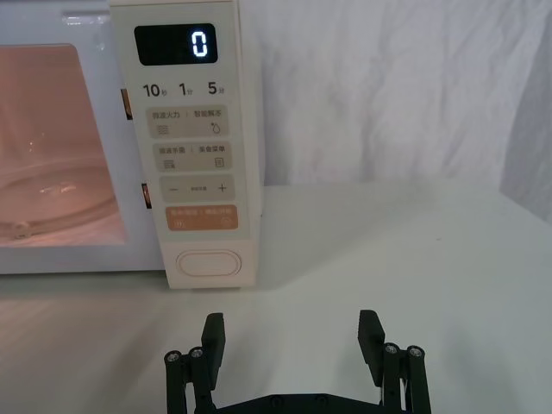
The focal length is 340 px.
Question: Tell me the distance from the viewpoint to the blank button. No need to be exact.
Answer: 30 cm

Question: Compute the real length of the blank button. No need to be exact.
Answer: 6 cm

